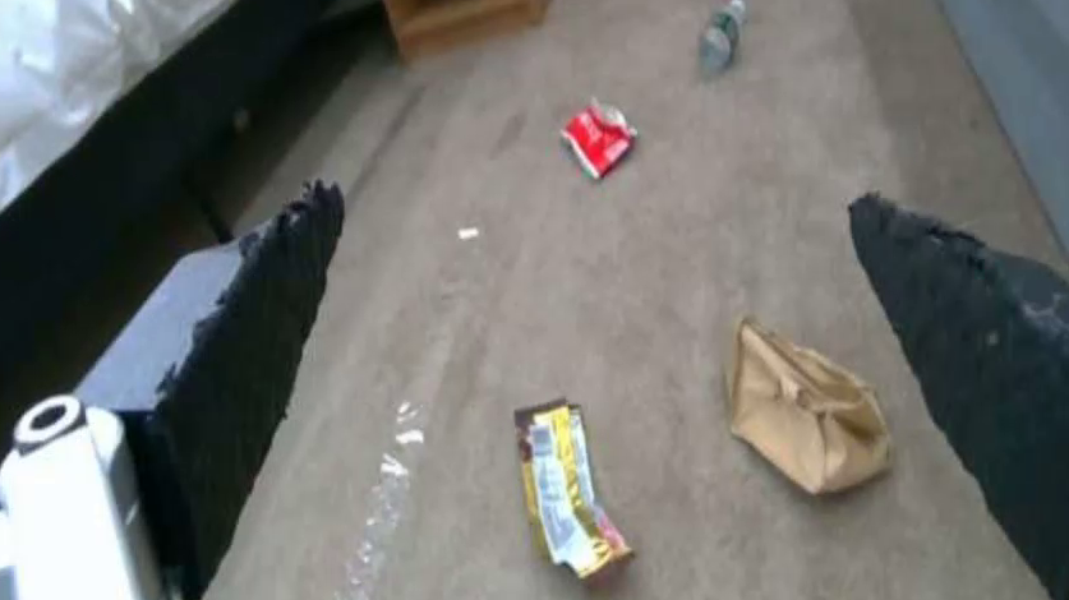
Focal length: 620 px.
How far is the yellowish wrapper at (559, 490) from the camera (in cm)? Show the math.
Actual size ≈ 7.1 cm
Endpoints: (526, 503), (592, 479)
Apparent size = √((592 - 526)² + (503 - 479)²) = 70 px
Depth = focal length · actual size / apparent size = 620 · 7.1 / 70 = 62.9 cm
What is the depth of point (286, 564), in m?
0.71
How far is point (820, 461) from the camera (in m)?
0.55
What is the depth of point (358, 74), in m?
1.78
